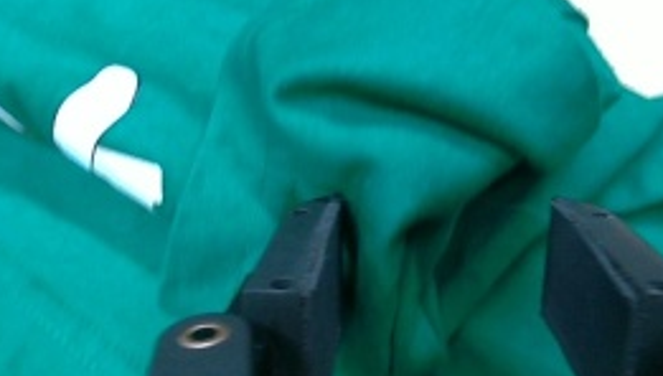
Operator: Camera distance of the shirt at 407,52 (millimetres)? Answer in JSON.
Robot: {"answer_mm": 101}
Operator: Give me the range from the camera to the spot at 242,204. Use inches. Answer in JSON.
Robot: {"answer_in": 5.0}
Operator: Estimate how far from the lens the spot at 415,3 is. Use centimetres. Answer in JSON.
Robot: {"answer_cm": 11.0}
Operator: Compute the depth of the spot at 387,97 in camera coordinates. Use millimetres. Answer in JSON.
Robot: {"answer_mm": 100}
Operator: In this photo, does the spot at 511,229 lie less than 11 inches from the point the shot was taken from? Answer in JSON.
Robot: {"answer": true}
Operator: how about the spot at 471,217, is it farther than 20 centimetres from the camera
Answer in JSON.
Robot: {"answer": false}
